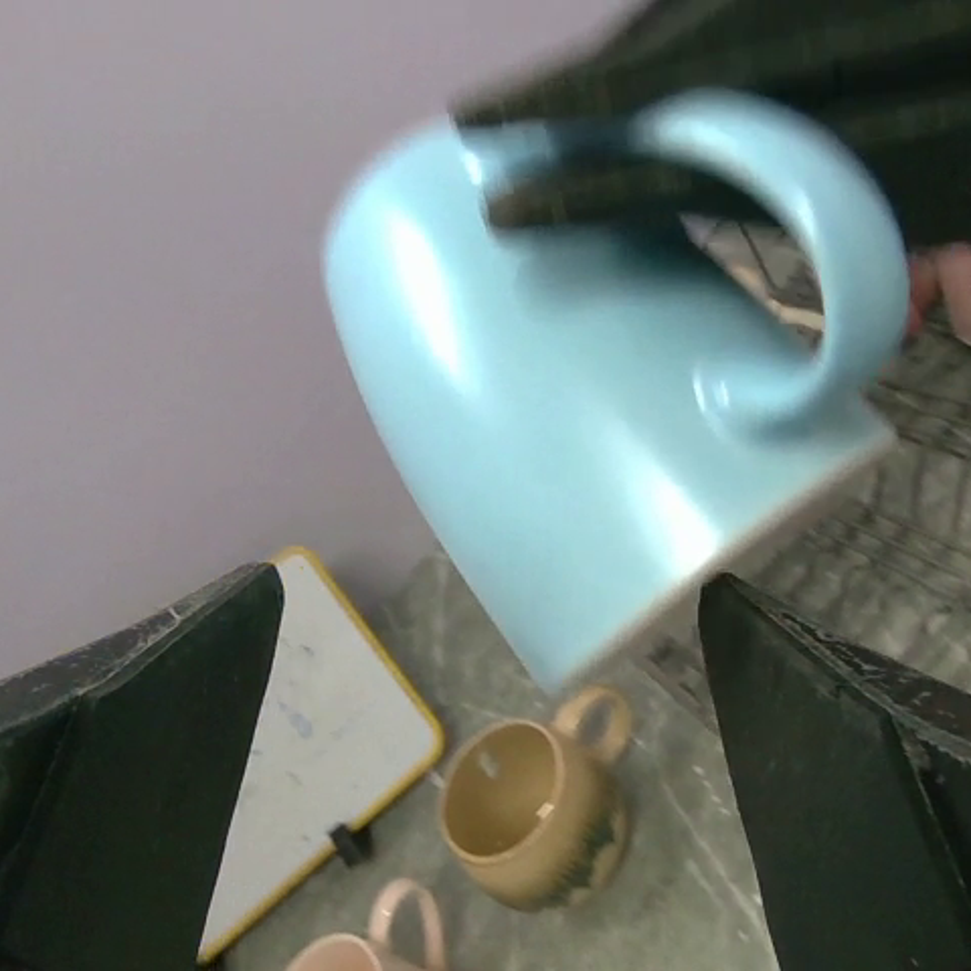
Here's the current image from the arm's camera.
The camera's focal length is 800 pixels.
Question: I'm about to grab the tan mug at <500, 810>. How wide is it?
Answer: 0.105 m

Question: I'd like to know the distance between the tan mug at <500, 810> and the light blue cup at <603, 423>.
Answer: 0.423 m

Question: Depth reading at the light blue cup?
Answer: 0.124 m

